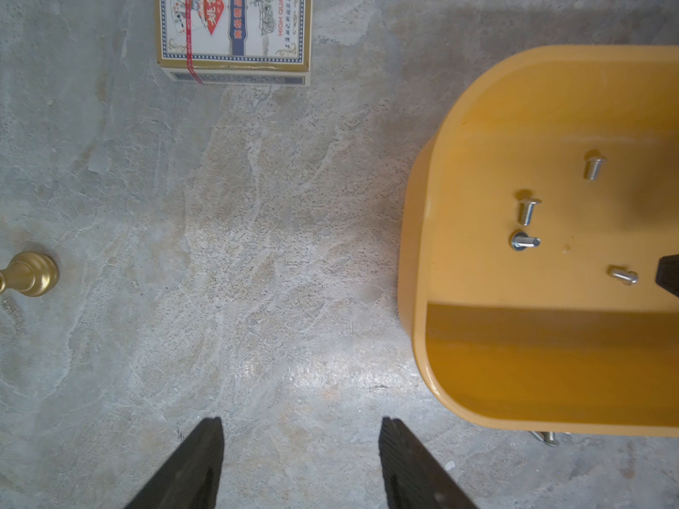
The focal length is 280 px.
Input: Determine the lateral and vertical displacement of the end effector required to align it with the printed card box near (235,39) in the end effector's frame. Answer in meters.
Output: You'd move 0.038 meters left and 0.122 meters up.
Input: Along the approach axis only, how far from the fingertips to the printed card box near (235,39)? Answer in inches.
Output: Around 5.2 inches to go.
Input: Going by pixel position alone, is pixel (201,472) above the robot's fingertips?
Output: No.
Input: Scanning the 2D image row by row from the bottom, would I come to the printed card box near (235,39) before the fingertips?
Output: No.
